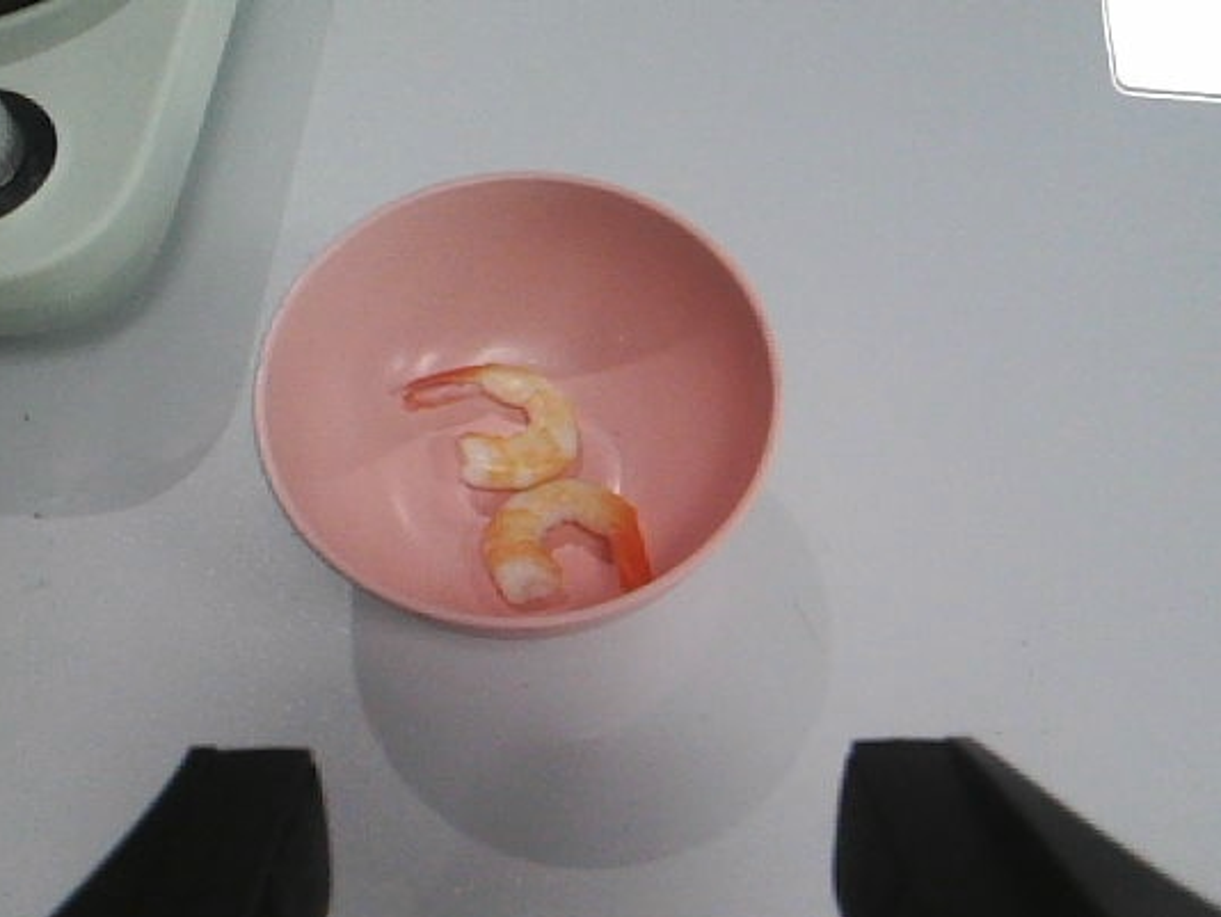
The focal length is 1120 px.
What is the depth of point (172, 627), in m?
0.33
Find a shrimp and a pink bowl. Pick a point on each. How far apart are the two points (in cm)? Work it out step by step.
Shrimp: pixel (522, 458), depth: about 33.1 cm
Pink bowl: pixel (561, 275), depth: about 33.1 cm
Offset in the image plane: about 5.5 cm
Depth offset = 33.1 - 33.1 = 0.0 cm
Distance = sqrt(offset in the image plane^2 + depth offset^2) = sqrt(5.5^2 + 0.0^2) = 5.5 cm
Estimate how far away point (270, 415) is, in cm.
28.6
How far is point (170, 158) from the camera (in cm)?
33.1
